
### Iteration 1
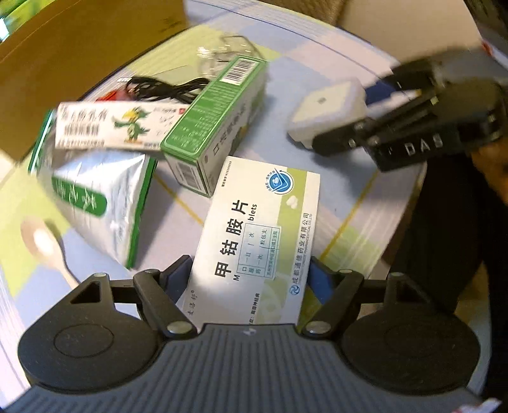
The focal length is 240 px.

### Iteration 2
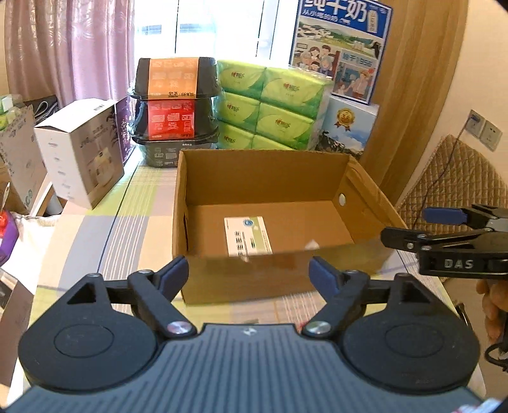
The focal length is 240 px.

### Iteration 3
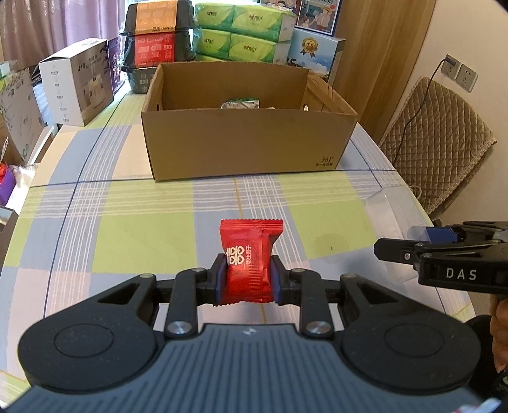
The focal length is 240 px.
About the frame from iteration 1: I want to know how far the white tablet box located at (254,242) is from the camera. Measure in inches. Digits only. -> 5.7
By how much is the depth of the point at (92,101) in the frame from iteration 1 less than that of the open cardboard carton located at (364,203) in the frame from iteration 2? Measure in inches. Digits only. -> 6.5
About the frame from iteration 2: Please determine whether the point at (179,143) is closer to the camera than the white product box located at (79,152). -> no
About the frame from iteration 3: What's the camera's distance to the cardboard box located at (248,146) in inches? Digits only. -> 14.0
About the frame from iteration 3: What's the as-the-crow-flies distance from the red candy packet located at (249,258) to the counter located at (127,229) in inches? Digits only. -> 9.4
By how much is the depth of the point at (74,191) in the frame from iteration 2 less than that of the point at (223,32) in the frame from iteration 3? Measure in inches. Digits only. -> 4.5
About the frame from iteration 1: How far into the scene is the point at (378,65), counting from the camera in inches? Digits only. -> 11.0
